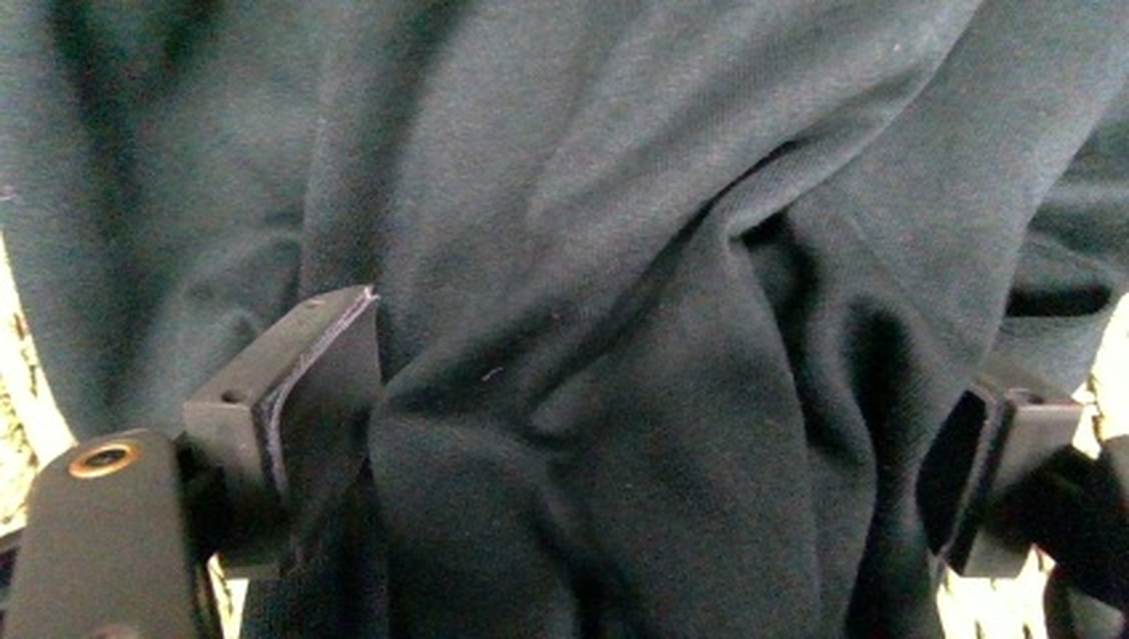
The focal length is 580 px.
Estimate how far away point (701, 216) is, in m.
0.083
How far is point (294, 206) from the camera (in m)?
0.096
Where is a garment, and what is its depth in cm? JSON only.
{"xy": [680, 206], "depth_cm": 8.2}
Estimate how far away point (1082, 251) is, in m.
0.095
